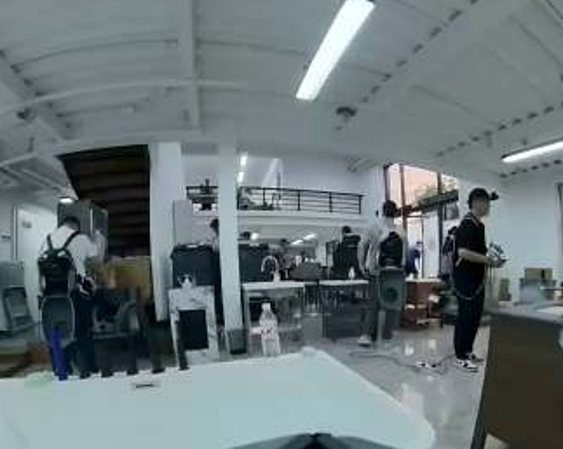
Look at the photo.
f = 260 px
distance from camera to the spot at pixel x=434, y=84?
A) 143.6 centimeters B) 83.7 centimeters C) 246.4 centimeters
C) 246.4 centimeters
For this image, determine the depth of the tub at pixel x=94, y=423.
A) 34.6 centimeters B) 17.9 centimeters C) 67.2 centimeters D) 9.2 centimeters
C) 67.2 centimeters
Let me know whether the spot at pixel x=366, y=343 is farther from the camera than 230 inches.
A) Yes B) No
B) No
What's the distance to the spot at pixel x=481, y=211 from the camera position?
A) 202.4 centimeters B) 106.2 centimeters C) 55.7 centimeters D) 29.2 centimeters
A) 202.4 centimeters
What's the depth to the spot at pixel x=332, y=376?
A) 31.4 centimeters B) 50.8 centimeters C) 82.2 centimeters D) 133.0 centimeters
C) 82.2 centimeters
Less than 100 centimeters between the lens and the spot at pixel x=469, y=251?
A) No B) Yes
A) No
